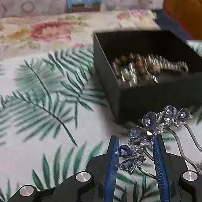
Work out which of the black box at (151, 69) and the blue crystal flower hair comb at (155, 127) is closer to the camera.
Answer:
the blue crystal flower hair comb
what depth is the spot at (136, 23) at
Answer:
approx. 117.4cm
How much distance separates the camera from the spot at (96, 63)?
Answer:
approx. 26.0cm
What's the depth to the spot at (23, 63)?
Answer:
approx. 30.0cm
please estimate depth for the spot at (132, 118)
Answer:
approx. 21.2cm
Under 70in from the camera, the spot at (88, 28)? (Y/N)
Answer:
Y
